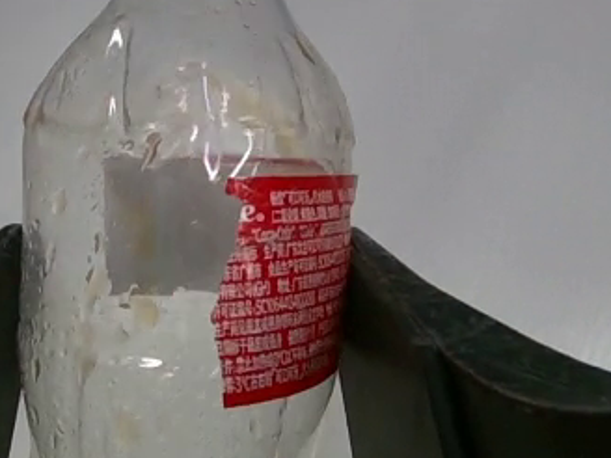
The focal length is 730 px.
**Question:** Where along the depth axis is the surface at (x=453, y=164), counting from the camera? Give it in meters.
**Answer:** about 0.447 meters

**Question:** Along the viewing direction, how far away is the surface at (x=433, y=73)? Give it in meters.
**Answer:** about 0.463 meters

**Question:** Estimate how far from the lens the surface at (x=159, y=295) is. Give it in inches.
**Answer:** about 4.3 inches

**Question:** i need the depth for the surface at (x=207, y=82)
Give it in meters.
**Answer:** about 0.109 meters

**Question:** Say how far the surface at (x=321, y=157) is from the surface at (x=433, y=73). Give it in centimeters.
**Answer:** about 36.4 centimeters

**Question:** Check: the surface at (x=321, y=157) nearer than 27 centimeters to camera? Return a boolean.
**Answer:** true

